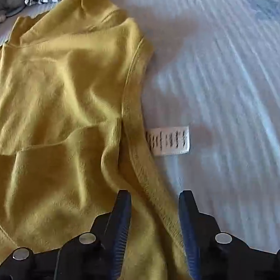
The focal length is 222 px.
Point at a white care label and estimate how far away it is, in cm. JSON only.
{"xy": [167, 140], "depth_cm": 17.4}
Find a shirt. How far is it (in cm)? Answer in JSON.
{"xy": [40, 119], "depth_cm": 20.3}
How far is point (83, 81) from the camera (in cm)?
20.3
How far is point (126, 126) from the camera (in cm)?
17.4
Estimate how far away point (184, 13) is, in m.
0.236
